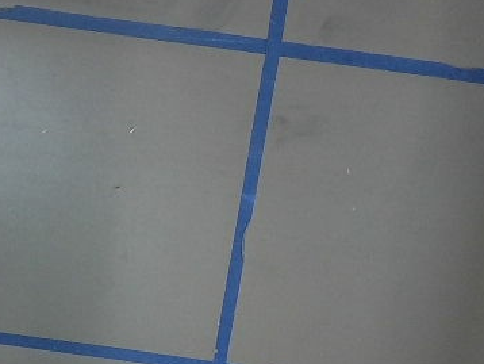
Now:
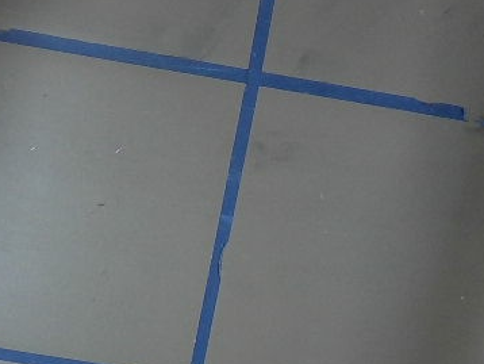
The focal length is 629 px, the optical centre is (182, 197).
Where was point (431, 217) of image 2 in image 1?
[466, 189]
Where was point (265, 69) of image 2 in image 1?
[286, 38]
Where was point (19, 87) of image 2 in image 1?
[27, 67]
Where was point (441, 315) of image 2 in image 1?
[477, 292]
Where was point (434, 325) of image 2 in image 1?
[469, 302]
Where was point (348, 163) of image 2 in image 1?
[376, 135]
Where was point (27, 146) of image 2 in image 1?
[38, 129]
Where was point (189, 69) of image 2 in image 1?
[205, 41]
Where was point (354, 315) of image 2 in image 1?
[385, 294]
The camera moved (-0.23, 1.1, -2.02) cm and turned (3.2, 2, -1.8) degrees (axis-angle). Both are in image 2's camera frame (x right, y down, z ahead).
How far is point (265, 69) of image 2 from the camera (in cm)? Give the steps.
Match in image 1: (286, 38)
Lens distortion: small
Corrected for the turn = (286, 38) rotated by (-3.2, -2, 1.8) degrees = (267, 79)
Shift in y = 79 − 69 = 10 px
Pixels from centre = 79 − 197 = -118 px
Depth = (focal length × move down − pixels from centre × move ahead) ÷ shift = (629 × 1.1 − (-118) × (-2.02)) ÷ 10 = (691.9 − 238.36) ÷ 10 = 453.54 ÷ 10 = 45.4 cm
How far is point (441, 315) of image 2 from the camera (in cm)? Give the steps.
Match in image 1: (477, 292)
Lens distortion: small
Corrected for the turn = (477, 292) rotated by (-3.2, -2, 1.8) degrees = (450, 335)
Shift in y = 335 − 315 = 20 px
Pixels from centre = 335 − 197 = 138 px
Depth = (focal length × move down − pixels from centre × move ahead) ÷ shift = (629 × 1.1 − 138 × (-2.02)) ÷ 20 = (691.9 − (-278.76)) ÷ 20 = 970.66 ÷ 20 = 48.5 cm
